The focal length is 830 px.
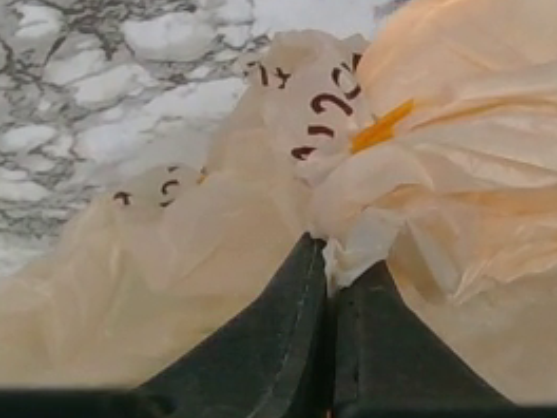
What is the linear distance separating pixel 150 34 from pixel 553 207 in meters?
0.262

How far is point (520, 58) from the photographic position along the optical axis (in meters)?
0.165

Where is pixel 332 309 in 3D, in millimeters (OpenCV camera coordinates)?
(7, 13, 112)

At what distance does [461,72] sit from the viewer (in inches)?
6.39

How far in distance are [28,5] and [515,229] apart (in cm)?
28.6

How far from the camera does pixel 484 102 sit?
0.483 ft

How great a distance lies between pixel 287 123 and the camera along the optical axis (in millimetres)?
175

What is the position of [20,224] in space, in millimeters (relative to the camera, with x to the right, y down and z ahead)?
(-108, 6, 365)

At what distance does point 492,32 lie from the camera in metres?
0.171

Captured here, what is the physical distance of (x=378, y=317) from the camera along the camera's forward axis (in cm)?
10.4

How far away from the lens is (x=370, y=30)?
0.382m

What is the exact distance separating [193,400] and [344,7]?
0.324m

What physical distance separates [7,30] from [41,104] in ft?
0.116

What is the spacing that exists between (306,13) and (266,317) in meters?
0.294

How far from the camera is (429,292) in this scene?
141 mm

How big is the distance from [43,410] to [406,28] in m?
0.154

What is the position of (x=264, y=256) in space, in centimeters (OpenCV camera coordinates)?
(-0.3, 1.0, 17.9)

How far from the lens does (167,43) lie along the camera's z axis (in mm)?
374
